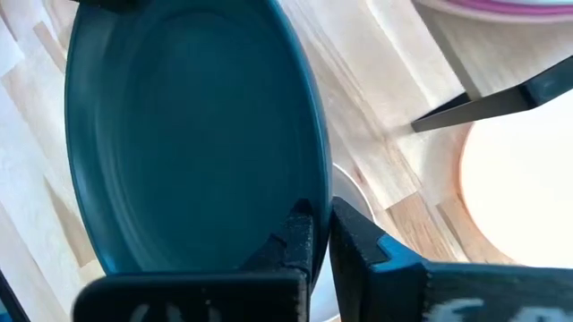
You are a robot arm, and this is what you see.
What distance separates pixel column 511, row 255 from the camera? 28.1 centimetres
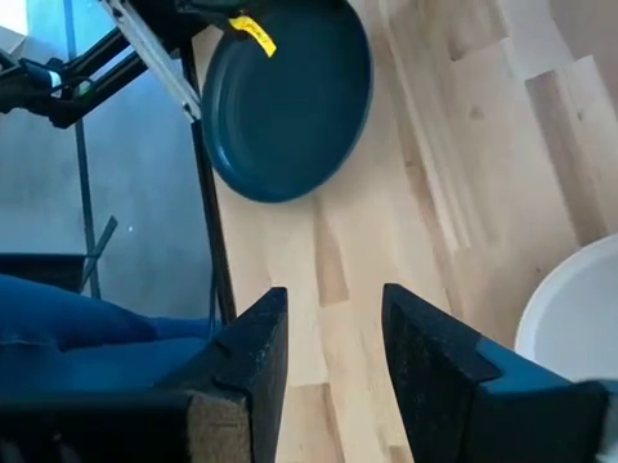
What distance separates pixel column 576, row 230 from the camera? 29.8 centimetres
